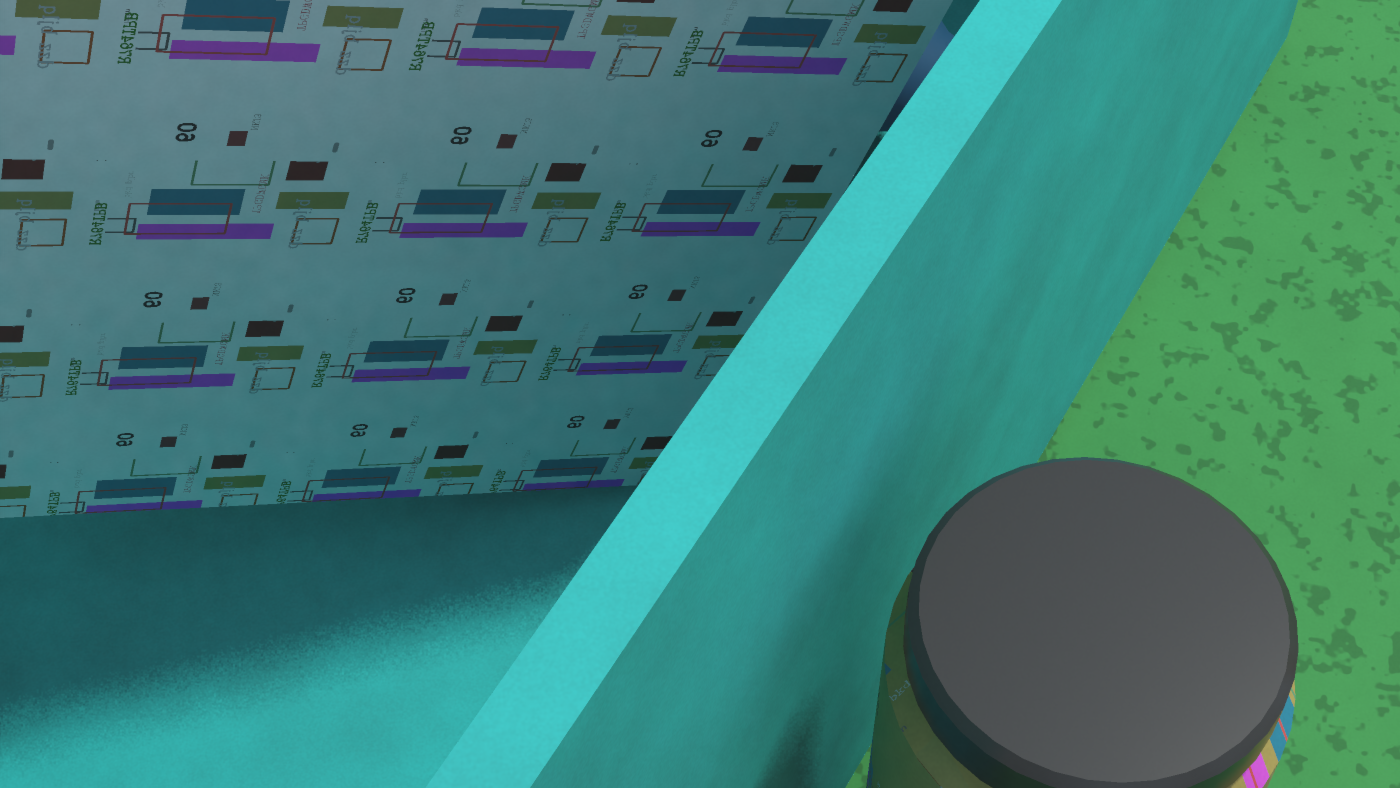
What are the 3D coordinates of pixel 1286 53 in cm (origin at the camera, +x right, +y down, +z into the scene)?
(18.5, -10.7, 71.6)

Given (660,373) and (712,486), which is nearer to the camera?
(712,486)

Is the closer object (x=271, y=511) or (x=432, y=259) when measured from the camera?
(x=432, y=259)

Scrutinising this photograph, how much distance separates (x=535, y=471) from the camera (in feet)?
1.945

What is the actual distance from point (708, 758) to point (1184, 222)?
31.5 cm

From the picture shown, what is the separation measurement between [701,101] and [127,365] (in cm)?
14.3

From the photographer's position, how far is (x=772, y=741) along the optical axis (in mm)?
467

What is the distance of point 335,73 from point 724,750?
0.151 meters

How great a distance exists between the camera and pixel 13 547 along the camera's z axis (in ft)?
1.990

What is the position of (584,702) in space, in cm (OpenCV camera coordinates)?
(-1.7, 4.6, 33.7)

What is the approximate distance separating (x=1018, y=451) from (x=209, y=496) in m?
0.206

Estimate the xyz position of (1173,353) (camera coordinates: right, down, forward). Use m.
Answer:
(0.135, -0.012, 0.648)

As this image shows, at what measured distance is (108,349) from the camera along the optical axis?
50.1cm

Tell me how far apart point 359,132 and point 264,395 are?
96mm

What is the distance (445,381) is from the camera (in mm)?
546

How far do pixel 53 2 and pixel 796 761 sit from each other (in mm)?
223

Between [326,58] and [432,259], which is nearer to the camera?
[326,58]

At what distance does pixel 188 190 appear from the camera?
18.18 inches

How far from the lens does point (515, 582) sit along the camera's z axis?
1.968 feet

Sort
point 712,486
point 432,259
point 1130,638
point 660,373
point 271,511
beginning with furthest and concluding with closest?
point 271,511, point 660,373, point 432,259, point 1130,638, point 712,486

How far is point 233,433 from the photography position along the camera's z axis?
542 mm

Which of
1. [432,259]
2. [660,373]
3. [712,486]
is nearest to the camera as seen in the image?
[712,486]

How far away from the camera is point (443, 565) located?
60.3 cm
